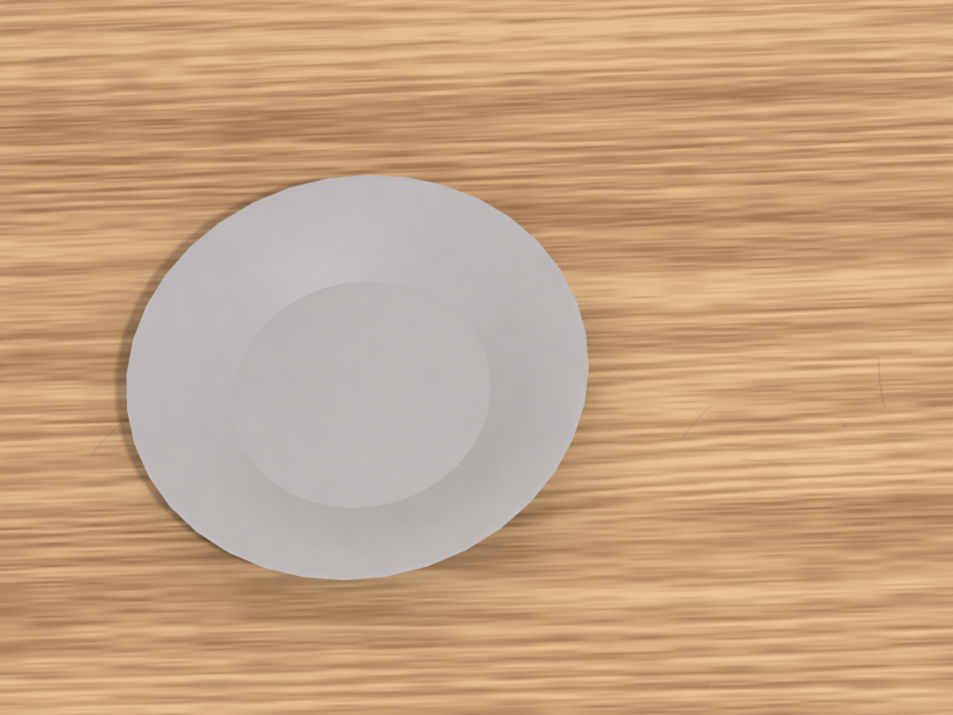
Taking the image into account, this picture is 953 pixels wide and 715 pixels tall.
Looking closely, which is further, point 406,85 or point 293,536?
point 406,85

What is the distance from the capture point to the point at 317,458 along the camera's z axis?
1.364m

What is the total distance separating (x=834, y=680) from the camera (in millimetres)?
1308

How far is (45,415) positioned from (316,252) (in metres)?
0.118

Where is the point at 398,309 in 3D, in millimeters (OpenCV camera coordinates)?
(-29, -18, 1393)

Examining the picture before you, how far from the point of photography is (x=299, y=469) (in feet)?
4.471

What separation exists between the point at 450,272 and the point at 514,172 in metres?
0.055

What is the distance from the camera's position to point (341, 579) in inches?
52.01

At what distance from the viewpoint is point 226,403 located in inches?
54.24

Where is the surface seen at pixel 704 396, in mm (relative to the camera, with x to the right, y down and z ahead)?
(83, 14, 1369)

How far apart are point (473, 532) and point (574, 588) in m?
0.042

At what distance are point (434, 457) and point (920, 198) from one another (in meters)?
0.210

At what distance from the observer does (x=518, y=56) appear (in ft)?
4.758

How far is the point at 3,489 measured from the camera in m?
1.373

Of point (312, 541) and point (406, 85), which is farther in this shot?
point (406, 85)

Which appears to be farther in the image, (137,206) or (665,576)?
(137,206)

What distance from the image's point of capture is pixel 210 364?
4.536 feet

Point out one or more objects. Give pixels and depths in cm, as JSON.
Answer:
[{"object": "plate", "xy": [356, 377], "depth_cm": 138.0}]
